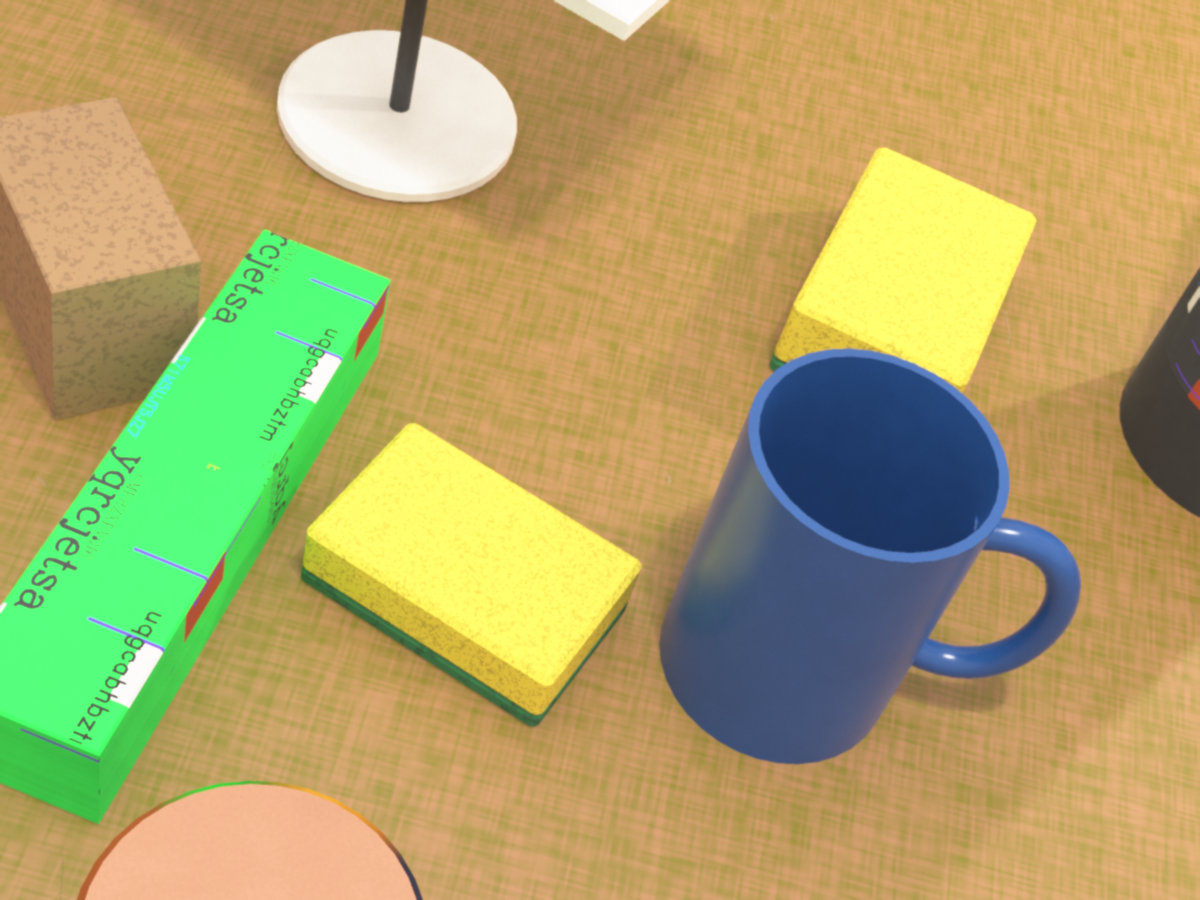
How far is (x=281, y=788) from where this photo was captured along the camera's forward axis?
0.432m

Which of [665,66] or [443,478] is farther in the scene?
[665,66]

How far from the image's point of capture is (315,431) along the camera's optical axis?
1.969 feet

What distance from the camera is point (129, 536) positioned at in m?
0.539

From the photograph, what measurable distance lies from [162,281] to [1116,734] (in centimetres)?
33.3

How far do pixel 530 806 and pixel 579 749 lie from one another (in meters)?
0.025

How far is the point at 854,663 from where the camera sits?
21.24 inches

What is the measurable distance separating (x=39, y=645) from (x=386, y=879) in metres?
0.142

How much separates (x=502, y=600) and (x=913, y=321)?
192 mm

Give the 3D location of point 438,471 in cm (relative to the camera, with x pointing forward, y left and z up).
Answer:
(59.2, 5.0, -0.7)

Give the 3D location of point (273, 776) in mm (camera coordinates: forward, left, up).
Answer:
(545, 93, -93)

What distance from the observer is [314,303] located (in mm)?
608

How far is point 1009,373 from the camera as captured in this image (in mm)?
709

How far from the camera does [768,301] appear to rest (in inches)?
27.83

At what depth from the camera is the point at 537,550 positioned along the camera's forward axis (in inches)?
22.86

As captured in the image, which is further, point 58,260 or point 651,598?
point 651,598

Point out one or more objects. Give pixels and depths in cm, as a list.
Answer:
- mug (825, 606): 52.0 cm
- sponge (910, 271): 68.1 cm

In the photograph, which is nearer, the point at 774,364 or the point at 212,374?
the point at 212,374
